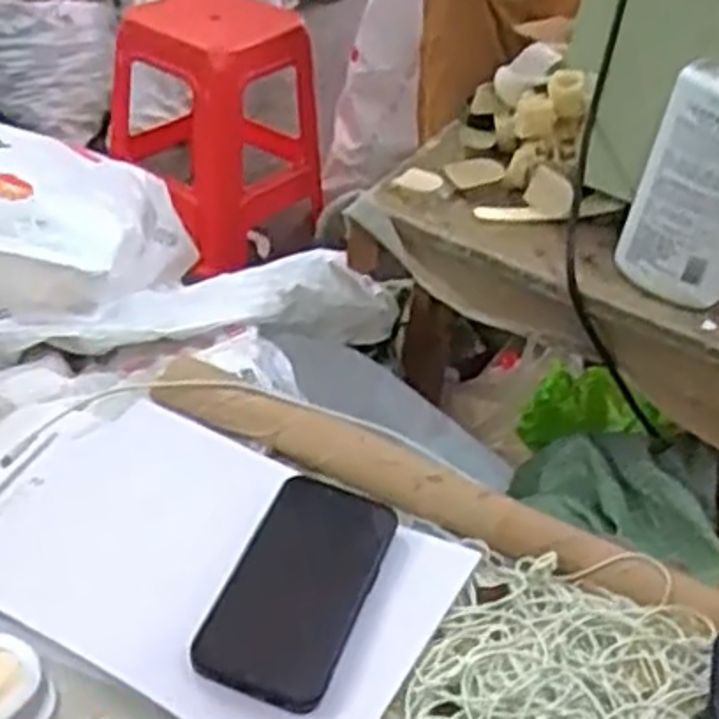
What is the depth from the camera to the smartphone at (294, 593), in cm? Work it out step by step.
Edge pixels: (339, 487), (247, 695)
Real span parallel to the image plane ≈ 13.0 cm
Apparent span = √((339 − 247)² + (695 − 487)²) = 227 px
Focal length ≈ 1010 px
Depth = focal length × real span / apparent span = 1010 × 13.0 / 227 = 57.8 cm
